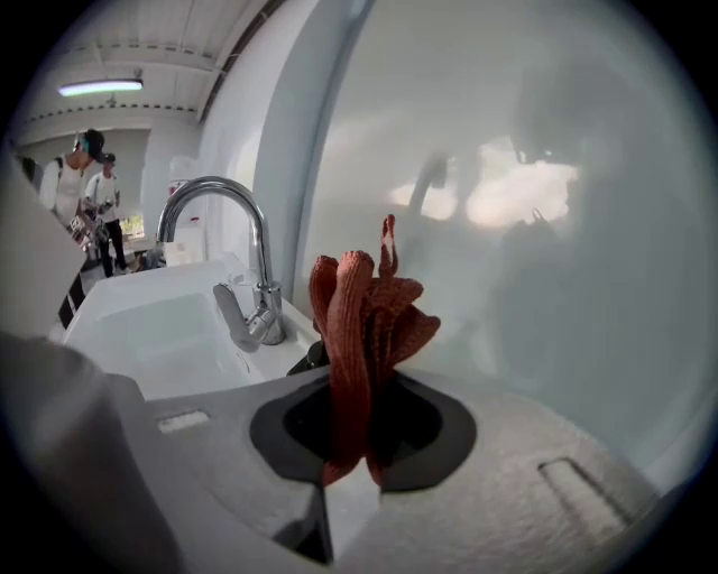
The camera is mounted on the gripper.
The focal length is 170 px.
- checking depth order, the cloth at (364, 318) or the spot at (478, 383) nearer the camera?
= cloth at (364, 318)
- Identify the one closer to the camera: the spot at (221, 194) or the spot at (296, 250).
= spot at (221, 194)
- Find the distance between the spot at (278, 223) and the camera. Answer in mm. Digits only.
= 481
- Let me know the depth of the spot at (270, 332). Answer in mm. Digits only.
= 260
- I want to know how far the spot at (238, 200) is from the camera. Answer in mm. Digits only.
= 172
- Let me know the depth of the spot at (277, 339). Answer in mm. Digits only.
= 270
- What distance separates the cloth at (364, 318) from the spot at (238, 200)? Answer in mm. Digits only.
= 215
